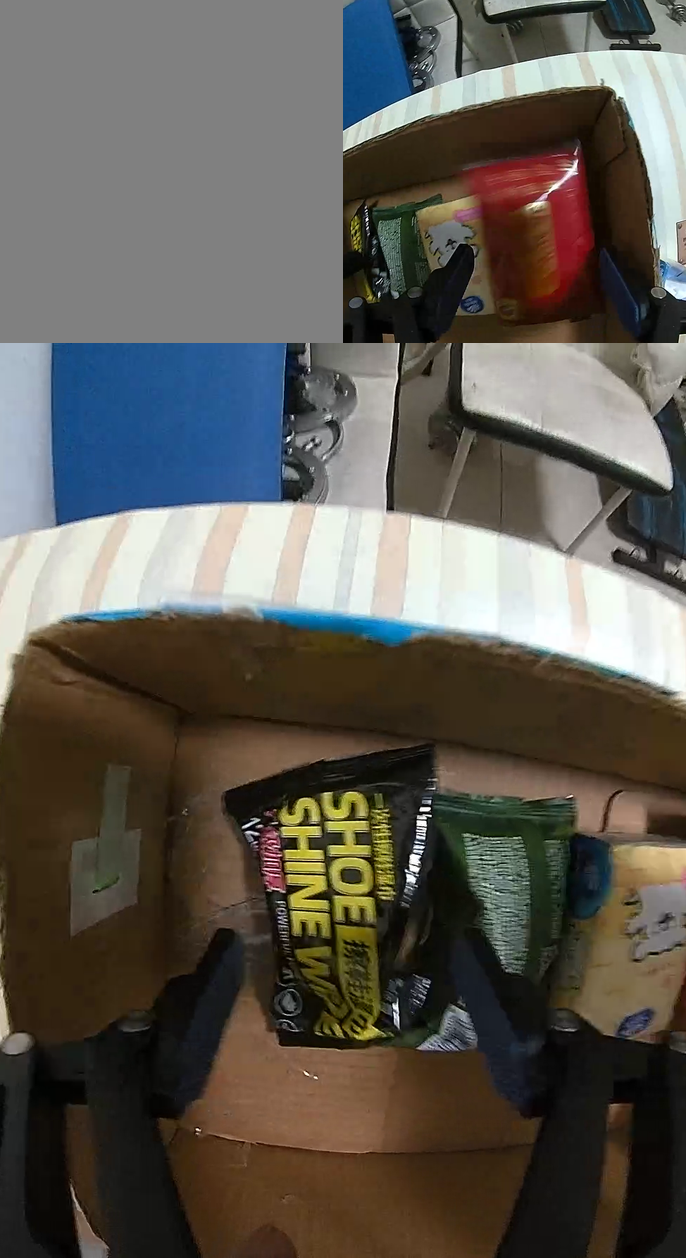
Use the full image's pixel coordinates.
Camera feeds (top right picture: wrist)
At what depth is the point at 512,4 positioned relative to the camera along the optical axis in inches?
22.39

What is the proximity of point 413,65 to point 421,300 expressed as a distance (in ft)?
2.26

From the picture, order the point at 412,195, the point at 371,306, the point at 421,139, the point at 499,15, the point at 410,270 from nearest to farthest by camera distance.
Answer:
1. the point at 371,306
2. the point at 421,139
3. the point at 410,270
4. the point at 412,195
5. the point at 499,15

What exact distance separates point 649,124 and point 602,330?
0.21m

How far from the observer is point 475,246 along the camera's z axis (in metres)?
0.14

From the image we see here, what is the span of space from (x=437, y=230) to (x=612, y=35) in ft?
3.96

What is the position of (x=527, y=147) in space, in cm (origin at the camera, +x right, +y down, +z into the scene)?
(0.9, -1.7, 14.8)

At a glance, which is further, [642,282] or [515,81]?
[515,81]

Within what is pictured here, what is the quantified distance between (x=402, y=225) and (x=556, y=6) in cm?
73.7

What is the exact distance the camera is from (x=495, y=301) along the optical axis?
0.13m

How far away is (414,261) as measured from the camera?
0.534 feet

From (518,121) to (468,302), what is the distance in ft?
0.43

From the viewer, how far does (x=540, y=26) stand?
985 mm

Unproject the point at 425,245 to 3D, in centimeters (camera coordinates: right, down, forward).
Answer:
(-6.9, 5.4, 15.1)

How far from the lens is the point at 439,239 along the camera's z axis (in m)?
0.15

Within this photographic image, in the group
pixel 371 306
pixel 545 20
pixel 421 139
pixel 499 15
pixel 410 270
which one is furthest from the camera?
pixel 545 20

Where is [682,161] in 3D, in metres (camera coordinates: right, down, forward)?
(0.166, -0.014, 0.172)

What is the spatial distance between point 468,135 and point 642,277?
0.12 meters

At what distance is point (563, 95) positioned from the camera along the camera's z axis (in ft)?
0.30

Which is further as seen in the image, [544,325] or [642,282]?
[544,325]

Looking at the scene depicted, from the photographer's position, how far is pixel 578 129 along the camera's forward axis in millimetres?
126

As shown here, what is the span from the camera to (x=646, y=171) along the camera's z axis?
0.243 feet

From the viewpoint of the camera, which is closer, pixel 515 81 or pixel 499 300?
pixel 499 300
